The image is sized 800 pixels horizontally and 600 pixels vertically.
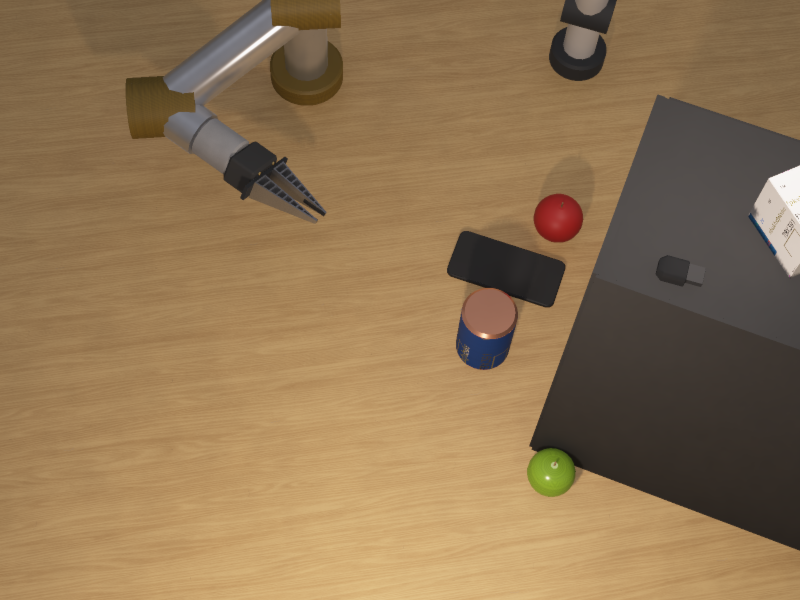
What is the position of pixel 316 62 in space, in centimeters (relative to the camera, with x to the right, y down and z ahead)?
(-12.2, -34.8, 189.5)

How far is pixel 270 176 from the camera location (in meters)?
1.76

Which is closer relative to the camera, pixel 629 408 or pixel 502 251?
pixel 629 408

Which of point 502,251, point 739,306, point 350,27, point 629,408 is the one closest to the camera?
point 739,306

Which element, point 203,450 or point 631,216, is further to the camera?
point 203,450

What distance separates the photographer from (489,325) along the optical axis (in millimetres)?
1676

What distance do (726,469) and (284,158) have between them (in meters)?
0.72

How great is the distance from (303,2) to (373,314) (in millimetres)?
433

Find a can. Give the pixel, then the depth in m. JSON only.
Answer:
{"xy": [486, 328], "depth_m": 1.674}

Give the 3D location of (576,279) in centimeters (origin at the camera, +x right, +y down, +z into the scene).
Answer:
(25.1, -2.9, 183.5)

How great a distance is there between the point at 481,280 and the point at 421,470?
0.29 meters

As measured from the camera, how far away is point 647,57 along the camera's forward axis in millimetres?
2013

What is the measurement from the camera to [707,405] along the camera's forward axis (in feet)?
4.65

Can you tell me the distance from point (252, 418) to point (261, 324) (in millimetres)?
139

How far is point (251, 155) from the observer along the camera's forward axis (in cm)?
174.3

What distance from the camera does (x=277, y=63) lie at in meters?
1.94

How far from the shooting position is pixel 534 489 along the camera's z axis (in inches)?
65.72

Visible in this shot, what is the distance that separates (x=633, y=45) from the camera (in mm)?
2023
